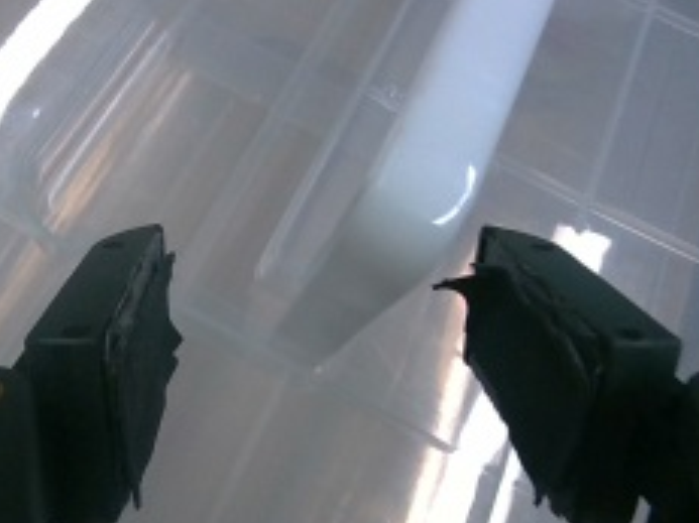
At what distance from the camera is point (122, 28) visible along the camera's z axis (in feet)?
1.12

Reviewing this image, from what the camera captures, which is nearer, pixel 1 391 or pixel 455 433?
pixel 1 391

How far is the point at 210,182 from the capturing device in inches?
12.59

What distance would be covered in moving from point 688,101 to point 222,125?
26.9 centimetres

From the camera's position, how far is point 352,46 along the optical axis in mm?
372

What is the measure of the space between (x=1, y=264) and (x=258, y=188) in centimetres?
12.6

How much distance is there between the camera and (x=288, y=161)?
1.098 ft

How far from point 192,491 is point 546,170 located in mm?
241

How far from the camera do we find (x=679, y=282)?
0.36 meters

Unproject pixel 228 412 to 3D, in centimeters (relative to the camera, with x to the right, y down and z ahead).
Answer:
(-5.3, 6.6, 28.0)

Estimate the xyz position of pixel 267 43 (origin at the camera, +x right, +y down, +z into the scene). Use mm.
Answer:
(-45, -119, 359)

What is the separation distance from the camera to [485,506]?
0.30 meters

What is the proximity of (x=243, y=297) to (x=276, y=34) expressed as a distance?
15.5 centimetres

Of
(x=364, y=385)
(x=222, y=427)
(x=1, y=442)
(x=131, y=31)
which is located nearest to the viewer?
(x=1, y=442)

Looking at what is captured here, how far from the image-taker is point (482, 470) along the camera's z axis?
301 mm

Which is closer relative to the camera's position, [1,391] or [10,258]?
[1,391]

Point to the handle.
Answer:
(419, 182)

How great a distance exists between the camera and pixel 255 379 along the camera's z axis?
28.9 centimetres
